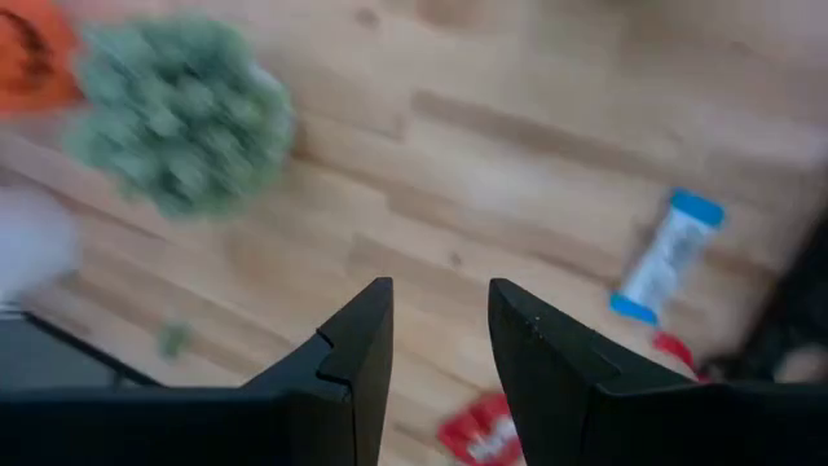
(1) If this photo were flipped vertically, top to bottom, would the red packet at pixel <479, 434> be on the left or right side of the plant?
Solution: Right.
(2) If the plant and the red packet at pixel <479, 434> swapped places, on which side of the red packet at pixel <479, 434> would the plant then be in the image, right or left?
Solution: Right.
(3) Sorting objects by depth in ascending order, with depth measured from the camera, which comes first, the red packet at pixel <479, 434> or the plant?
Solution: The plant.
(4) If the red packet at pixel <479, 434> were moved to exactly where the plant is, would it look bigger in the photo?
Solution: Yes.
